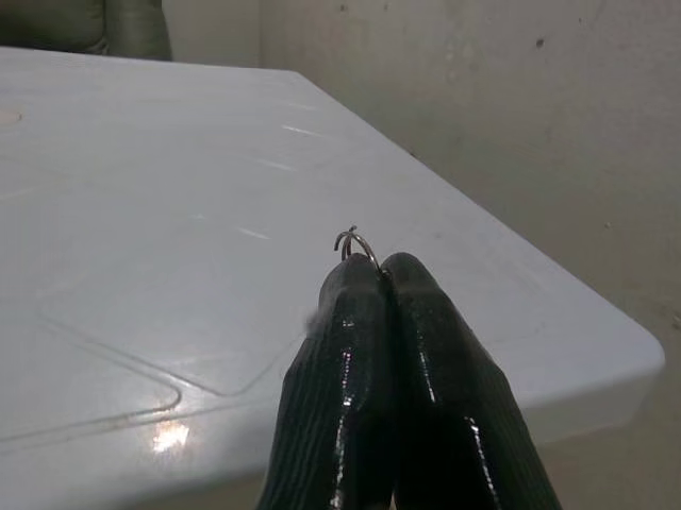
Measured point to point, the surface at (477, 344) and the surface at (555, 155) are 17.3 inches apart.
From the lens, the surface at (477, 344) is about 2.7 inches away.
Between the surface at (542, 344) and the surface at (555, 155), the nearer to the camera turns out to be the surface at (542, 344).
Seen from the camera, the surface at (448, 320) lies at a depth of 2.8 inches.
Relative to the camera, the surface at (578, 156) sits at a depth of 16.5 inches.
From the lens, the surface at (159, 277) is about 8.6 inches away.
